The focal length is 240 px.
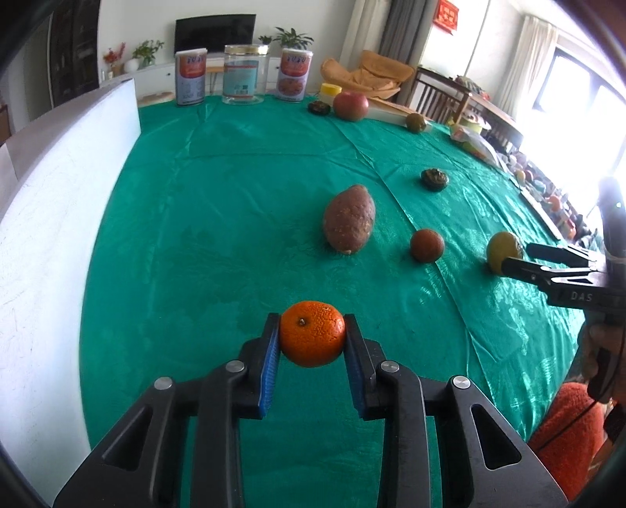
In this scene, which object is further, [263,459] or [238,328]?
[238,328]

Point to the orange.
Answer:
[312, 333]

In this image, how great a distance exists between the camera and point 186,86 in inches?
13.01

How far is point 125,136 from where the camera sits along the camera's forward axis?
21.9cm

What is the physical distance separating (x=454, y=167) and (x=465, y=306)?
32.7 centimetres

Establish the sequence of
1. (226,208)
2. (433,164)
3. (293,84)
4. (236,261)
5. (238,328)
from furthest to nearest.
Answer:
(293,84) → (433,164) → (226,208) → (236,261) → (238,328)

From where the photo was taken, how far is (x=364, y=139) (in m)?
0.359

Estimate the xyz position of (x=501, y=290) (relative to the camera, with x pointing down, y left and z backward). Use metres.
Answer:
(0.035, -0.212, -0.204)

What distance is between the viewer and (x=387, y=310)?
16.7cm

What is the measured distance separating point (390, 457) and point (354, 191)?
0.182 metres

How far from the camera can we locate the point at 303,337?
0.326 feet

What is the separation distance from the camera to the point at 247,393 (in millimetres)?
69

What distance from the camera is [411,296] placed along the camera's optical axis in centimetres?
17.9

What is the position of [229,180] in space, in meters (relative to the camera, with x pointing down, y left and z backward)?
(-0.080, 0.082, -0.228)

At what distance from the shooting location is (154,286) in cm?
14.4

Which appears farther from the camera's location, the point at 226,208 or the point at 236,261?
the point at 226,208

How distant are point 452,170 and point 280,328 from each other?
430mm

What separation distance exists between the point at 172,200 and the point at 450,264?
27.5cm
